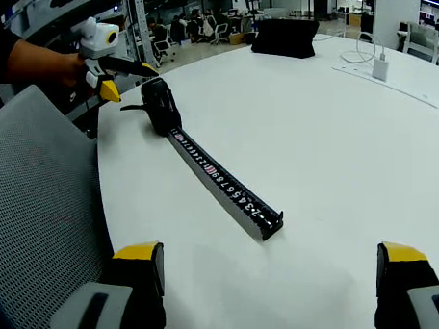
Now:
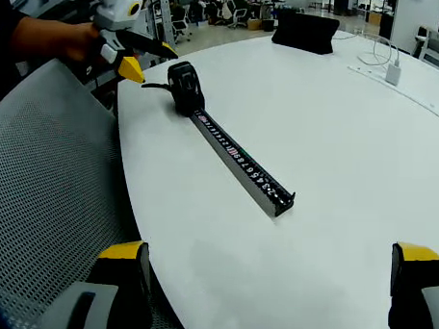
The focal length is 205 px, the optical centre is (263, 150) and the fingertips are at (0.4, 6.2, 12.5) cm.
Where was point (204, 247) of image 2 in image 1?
[189, 274]
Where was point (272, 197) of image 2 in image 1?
[258, 219]
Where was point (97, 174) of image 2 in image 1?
[78, 203]
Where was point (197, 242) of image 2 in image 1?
[182, 269]
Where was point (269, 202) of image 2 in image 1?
[254, 225]
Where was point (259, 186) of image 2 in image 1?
[241, 207]
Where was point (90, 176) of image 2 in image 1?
[70, 205]
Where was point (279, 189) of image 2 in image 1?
[265, 208]
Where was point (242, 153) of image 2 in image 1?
[221, 171]
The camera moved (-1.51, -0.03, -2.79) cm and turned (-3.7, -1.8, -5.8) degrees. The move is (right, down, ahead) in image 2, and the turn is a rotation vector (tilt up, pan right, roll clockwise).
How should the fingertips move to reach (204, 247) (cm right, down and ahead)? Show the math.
In image 1: (189, 274)
Lens distortion: too large to triangulate
Estimated depth ≈ 17.7 cm
Right of the camera ≈ -5.7 cm
Down from the camera ≈ 9.4 cm
Offset = (right, down, depth) - fingertips = (-5.7, 9.4, 17.7) - (0.4, 6.2, 12.5) = (-6.1, 3.2, 5.2) cm
Would closing now pinch that exact spot? no
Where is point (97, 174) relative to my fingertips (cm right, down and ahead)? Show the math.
In image 1: (78, 203)
Lens distortion: too large to triangulate
Estimated depth ≈ 21.7 cm
Right of the camera ≈ -23.3 cm
Down from the camera ≈ 3.4 cm
Offset = (right, down, depth) - fingertips = (-23.3, 3.4, 21.7) - (0.4, 6.2, 12.5) = (-23.7, -2.8, 9.2) cm
Would closing now pinch that exact spot? no
